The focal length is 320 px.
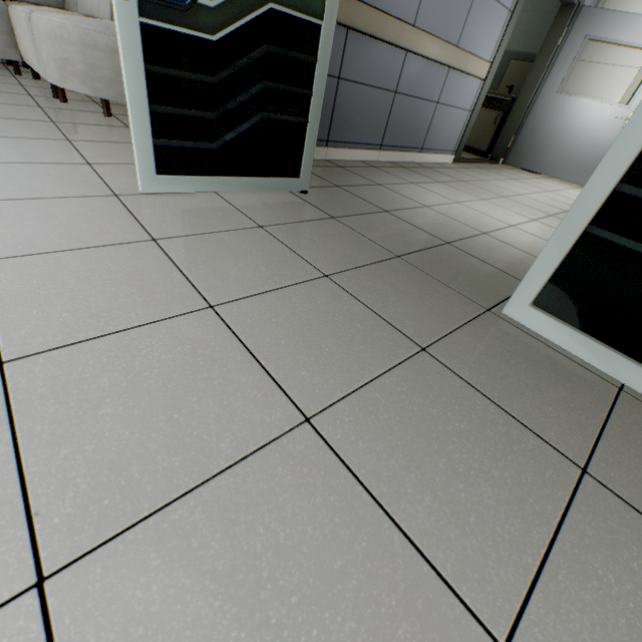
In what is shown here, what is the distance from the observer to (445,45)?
10.7ft

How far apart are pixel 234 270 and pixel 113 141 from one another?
6.05 ft

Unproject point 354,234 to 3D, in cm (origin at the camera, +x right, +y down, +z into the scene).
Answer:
(18, -47, 176)

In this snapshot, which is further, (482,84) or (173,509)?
(482,84)

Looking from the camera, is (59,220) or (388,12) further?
(388,12)

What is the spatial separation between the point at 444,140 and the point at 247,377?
467 cm

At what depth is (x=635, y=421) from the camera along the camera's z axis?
988mm

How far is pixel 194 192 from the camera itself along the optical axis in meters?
1.75

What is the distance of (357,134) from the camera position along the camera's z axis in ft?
10.7

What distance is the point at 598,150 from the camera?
5.04m

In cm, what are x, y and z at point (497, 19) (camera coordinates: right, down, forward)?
(199, -340, 362)

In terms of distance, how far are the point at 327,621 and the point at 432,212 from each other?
245 cm

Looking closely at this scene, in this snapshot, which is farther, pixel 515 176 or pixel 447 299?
pixel 515 176

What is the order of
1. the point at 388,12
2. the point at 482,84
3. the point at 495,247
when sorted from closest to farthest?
the point at 495,247
the point at 388,12
the point at 482,84

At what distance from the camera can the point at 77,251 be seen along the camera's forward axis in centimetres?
113

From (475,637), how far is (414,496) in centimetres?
22

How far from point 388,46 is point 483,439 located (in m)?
3.51

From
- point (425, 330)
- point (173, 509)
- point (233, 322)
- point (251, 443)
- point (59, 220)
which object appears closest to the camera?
point (173, 509)

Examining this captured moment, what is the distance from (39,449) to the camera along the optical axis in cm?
60

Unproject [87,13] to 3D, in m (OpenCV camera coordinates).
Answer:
(-2.37, -3.12, 3.26)

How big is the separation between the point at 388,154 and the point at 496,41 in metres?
1.92

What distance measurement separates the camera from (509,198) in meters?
3.42

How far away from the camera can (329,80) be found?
2740 millimetres
